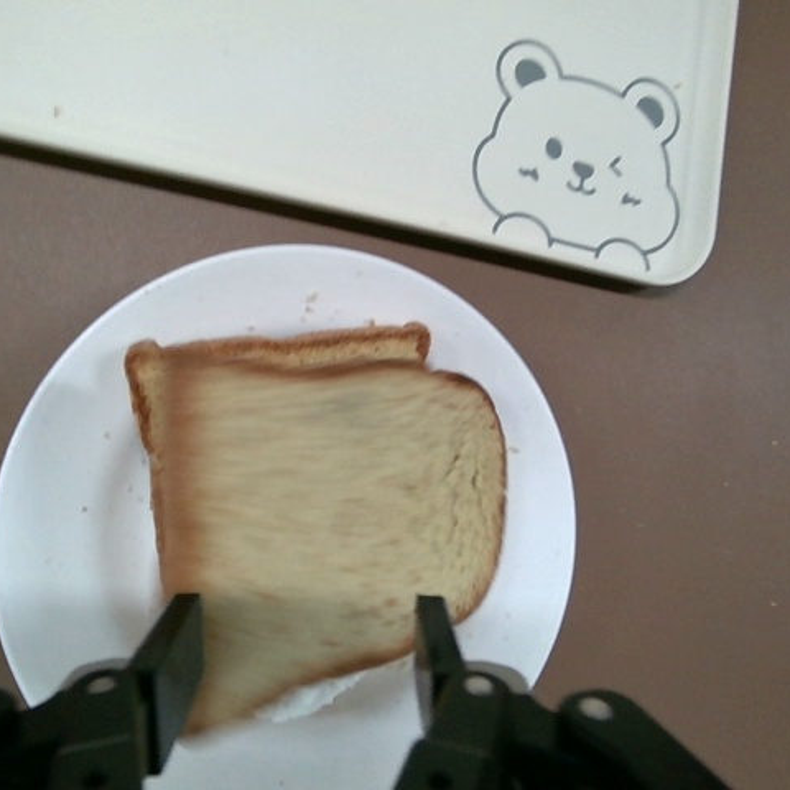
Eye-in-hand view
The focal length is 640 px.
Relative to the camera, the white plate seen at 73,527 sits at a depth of 9.3 inches.
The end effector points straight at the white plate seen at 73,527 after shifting 3.7 inches left and 0.1 inches up.
